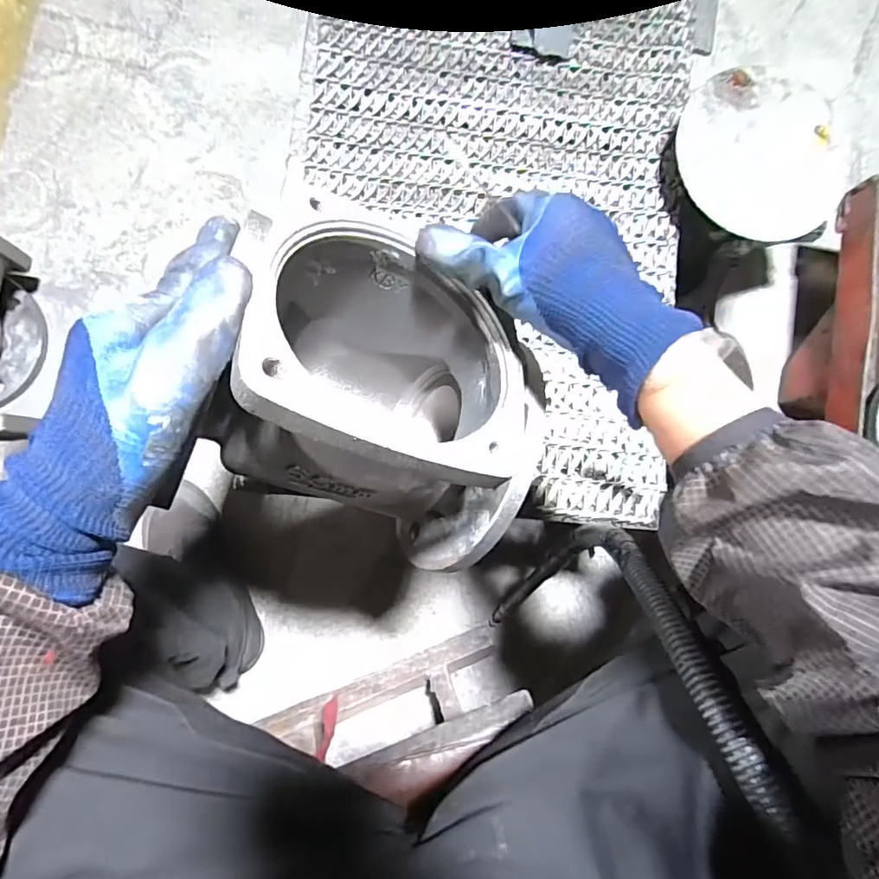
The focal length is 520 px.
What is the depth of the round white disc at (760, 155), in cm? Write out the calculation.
Endpoints: (760, 67), (760, 242)
True size ≈ 16.7 cm
Apparent size = 242 − 67 = 175 px
Depth = focal length × true size ÷ apparent size = 520 × 16.7 ÷ 175 = 49.6 cm
